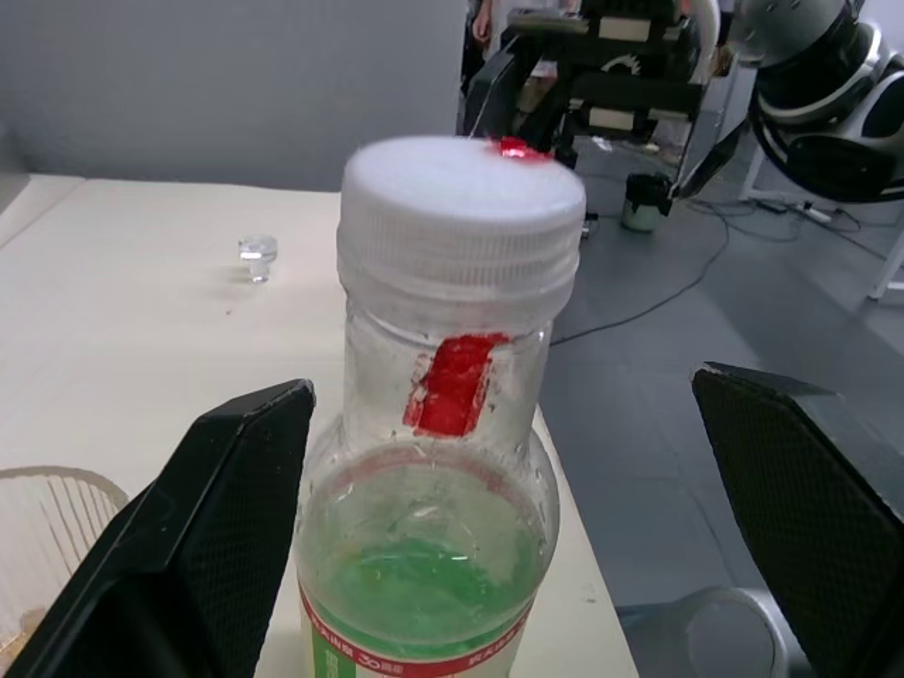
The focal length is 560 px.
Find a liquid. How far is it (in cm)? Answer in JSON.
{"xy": [421, 554], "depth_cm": 11.2}
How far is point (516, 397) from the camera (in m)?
0.097
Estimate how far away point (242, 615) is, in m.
0.068
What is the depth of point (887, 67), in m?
0.282
